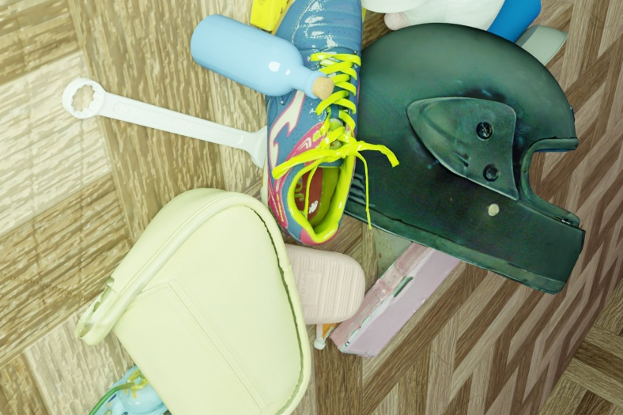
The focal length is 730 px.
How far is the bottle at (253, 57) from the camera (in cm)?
59.3
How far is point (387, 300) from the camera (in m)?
0.967
